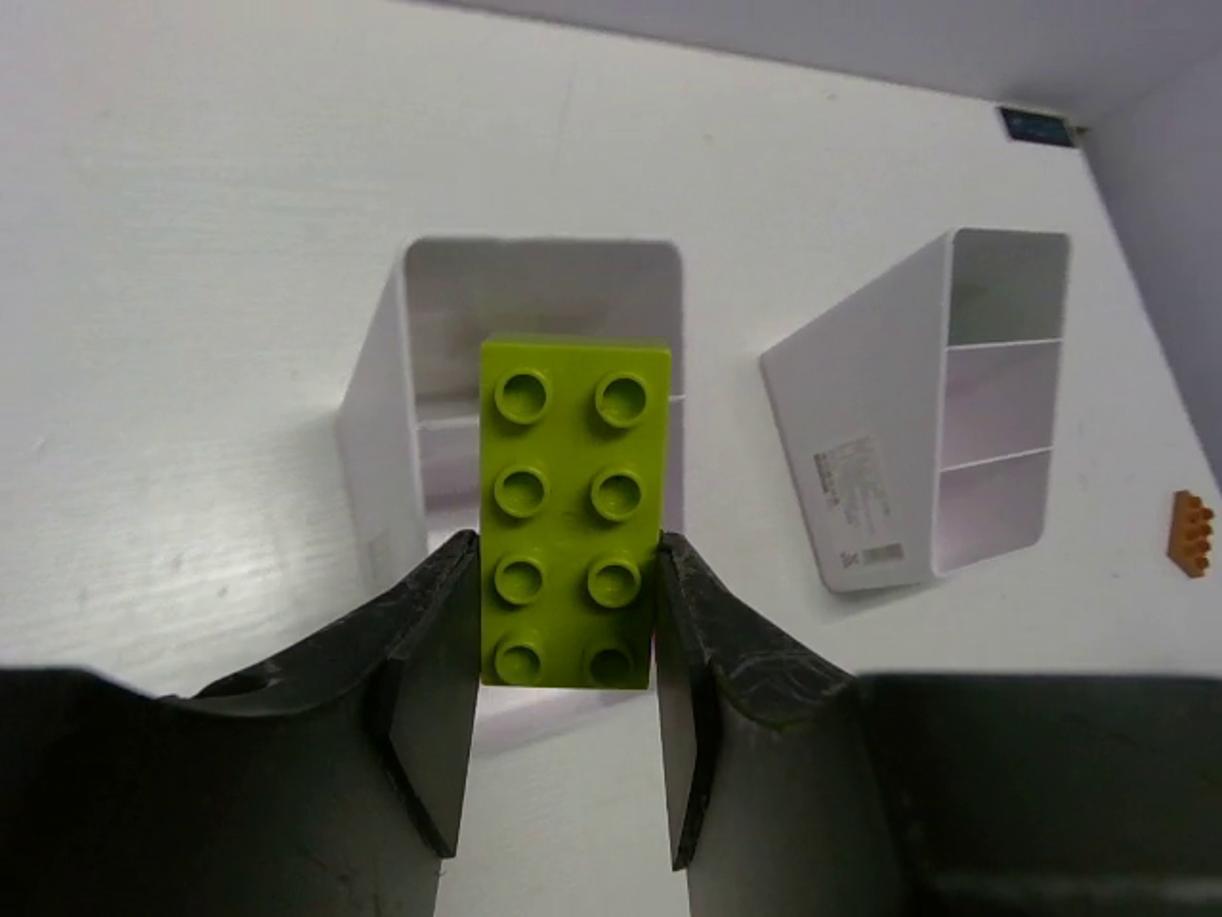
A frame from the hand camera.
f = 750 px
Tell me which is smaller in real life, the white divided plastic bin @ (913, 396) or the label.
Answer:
label
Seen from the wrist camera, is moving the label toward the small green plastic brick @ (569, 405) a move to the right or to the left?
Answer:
left
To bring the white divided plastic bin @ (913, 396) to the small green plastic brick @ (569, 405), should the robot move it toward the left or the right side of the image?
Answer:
left
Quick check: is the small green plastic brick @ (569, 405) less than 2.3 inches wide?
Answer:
Yes
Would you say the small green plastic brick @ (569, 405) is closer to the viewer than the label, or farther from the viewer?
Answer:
closer
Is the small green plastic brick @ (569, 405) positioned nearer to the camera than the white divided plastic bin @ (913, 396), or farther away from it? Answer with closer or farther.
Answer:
closer
